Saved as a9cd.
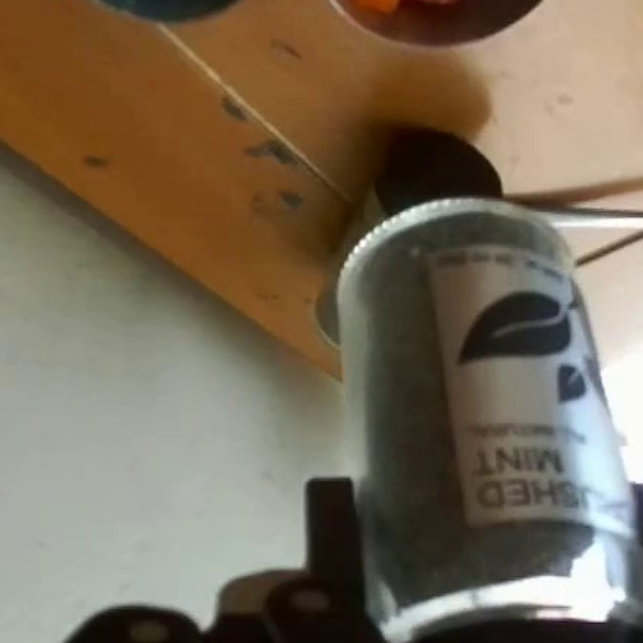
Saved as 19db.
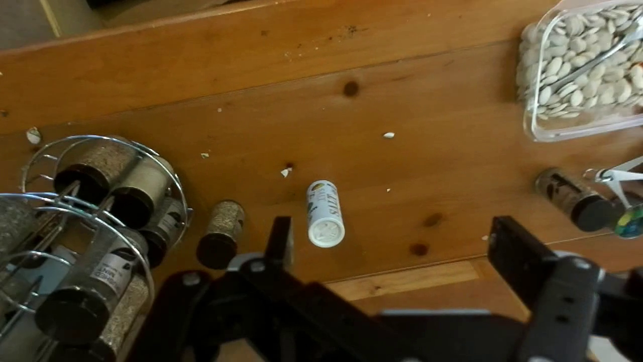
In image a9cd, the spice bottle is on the right.
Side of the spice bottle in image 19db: left.
